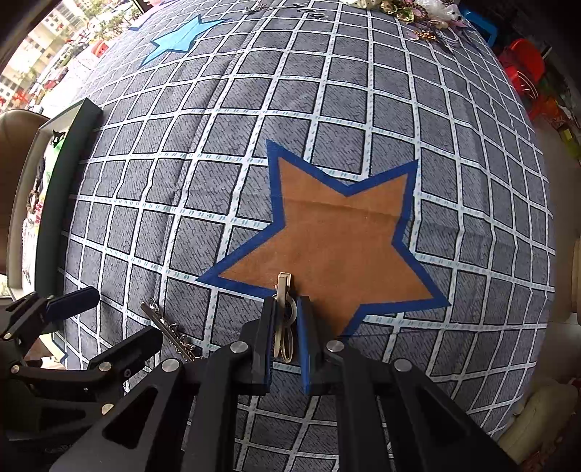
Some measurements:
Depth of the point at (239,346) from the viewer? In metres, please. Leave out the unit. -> 0.079
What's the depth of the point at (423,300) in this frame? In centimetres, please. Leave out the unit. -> 12.3
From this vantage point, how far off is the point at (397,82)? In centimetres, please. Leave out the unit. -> 13.8
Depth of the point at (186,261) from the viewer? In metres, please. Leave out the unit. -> 0.140
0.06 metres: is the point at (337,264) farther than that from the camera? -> Yes.
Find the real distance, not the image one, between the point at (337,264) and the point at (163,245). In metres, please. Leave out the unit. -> 0.120
